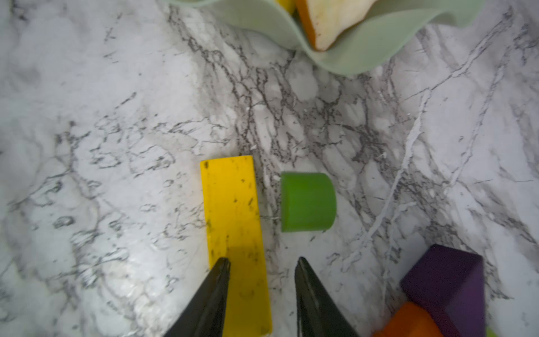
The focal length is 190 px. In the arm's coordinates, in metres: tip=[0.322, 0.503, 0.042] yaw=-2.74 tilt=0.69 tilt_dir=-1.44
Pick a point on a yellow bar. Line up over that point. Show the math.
Yellow bar: pixel (233, 222)
Spot straight below the gripper: (261, 267)
Gap right in the image ≈ -0.016 m
Gap up in the image ≈ 0.022 m
Image right, in the arm's axes = (cos(yaw), sin(yaw)) = (cos(-2.74), sin(-2.74)) = (-0.920, -0.391)
Image up, in the arm's axes = (-sin(yaw), cos(yaw)) = (0.391, -0.920)
Move = gap right · image right + gap up · image up = -0.016 · (-0.920, -0.391) + 0.022 · (0.391, -0.920) = (0.023, -0.014) m
New position = tip + move = (0.322, 0.503) + (0.023, -0.014) = (0.345, 0.489) m
Length of the move = √(0.023² + (-0.014)²) = 0.027 m
Lined up before the move (within 0.02 m)? 0.027 ≥ 0.02, so no
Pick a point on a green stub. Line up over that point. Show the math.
Green stub: pixel (308, 201)
Spot straight below the gripper: (261, 267)
Gap right in the image ≈ 0.026 m
Gap up in the image ≈ 0.033 m
Image right, in the arm's axes = (cos(yaw), sin(yaw)) = (cos(-2.74), sin(-2.74)) = (-0.920, -0.391)
Image up, in the arm's axes = (-sin(yaw), cos(yaw)) = (0.391, -0.920)
Move = gap right · image right + gap up · image up = 0.026 · (-0.920, -0.391) + 0.033 · (0.391, -0.920) = (-0.011, -0.041) m
New position = tip + move = (0.322, 0.503) + (-0.011, -0.041) = (0.311, 0.462) m
Length of the move = √((-0.011)² + (-0.041)²) = 0.042 m
Lined up before the move (within 0.02 m)? 0.042 ≥ 0.02, so no
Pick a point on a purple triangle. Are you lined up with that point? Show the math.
Purple triangle: pixel (447, 277)
Spot straight below the gripper: (261, 267)
Gap right in the image ≈ 0.116 m
Gap up in the image ≈ -0.010 m
Image right, in the arm's axes = (cos(yaw), sin(yaw)) = (cos(-2.74), sin(-2.74)) = (-0.920, -0.391)
Image up, in the arm's axes = (-sin(yaw), cos(yaw)) = (0.391, -0.920)
Move = gap right · image right + gap up · image up = 0.116 · (-0.920, -0.391) + (-0.010) · (0.391, -0.920) = (-0.111, -0.036) m
New position = tip + move = (0.322, 0.503) + (-0.111, -0.036) = (0.211, 0.467) m
Length of the move = √((-0.111)² + (-0.036)²) = 0.117 m
Lined up (within 0.02 m)? 0.117 ≥ 0.02, so no
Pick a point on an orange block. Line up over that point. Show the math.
Orange block: pixel (409, 320)
Spot straight below the gripper: (261, 267)
Gap right in the image ≈ 0.096 m
Gap up in the image ≈ -0.037 m
Image right, in the arm's axes = (cos(yaw), sin(yaw)) = (cos(-2.74), sin(-2.74)) = (-0.920, -0.391)
Image up, in the arm's axes = (-sin(yaw), cos(yaw)) = (0.391, -0.920)
Move = gap right · image right + gap up · image up = 0.096 · (-0.920, -0.391) + (-0.037) · (0.391, -0.920) = (-0.103, -0.003) m
New position = tip + move = (0.322, 0.503) + (-0.103, -0.003) = (0.219, 0.500) m
Length of the move = √((-0.103)² + (-0.003)²) = 0.103 m
Lined up before the move (within 0.02 m)? 0.103 ≥ 0.02, so no
